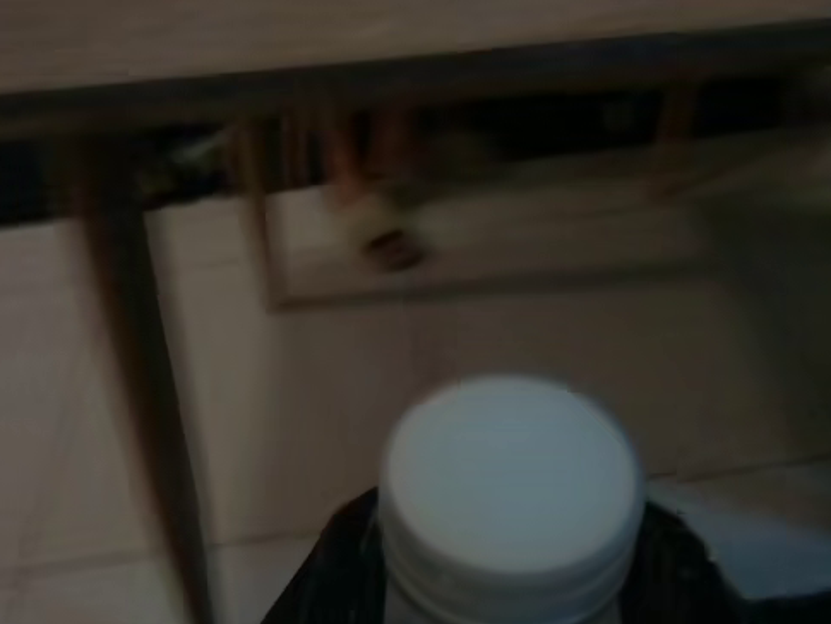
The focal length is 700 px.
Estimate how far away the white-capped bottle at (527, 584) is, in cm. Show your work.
True size ≈ 2.6 cm
Edges: (389, 581), (620, 586)
Apparent size = √((620 − 389)² + (586 − 581)²) = 231 px
Depth = focal length × true size / apparent size = 700 × 2.6 / 231 = 7.9 cm
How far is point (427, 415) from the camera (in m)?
0.086
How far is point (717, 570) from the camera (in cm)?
7.5
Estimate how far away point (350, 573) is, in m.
0.078
